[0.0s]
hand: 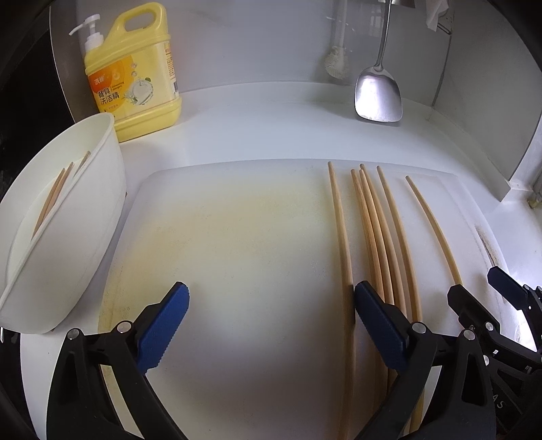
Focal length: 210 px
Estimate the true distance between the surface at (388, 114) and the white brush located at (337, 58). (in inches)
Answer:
5.1
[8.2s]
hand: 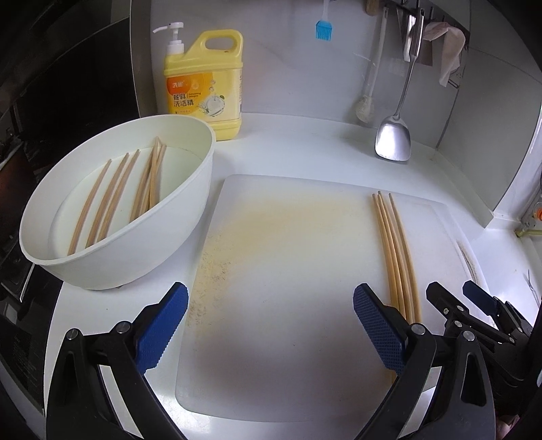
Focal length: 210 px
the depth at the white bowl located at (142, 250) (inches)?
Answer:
5.6
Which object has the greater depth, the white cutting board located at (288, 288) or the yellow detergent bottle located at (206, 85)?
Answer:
yellow detergent bottle
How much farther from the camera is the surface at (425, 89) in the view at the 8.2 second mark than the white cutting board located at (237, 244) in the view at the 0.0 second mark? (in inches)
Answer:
7.2
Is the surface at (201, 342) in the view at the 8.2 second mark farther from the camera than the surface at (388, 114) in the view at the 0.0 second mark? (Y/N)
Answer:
N.
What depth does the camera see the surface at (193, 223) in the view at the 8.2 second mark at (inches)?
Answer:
7.9
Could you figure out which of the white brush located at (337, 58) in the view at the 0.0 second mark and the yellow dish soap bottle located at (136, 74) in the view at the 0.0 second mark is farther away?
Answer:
white brush
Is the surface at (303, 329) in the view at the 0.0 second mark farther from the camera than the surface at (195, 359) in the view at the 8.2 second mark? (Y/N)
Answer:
N.
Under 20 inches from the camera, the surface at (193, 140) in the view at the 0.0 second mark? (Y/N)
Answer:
Y.
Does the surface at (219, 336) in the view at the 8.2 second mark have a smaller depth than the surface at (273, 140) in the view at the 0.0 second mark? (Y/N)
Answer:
Y.
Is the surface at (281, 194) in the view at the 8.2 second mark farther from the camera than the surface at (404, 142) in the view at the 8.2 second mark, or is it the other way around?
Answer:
surface at (404, 142) in the view at the 8.2 second mark
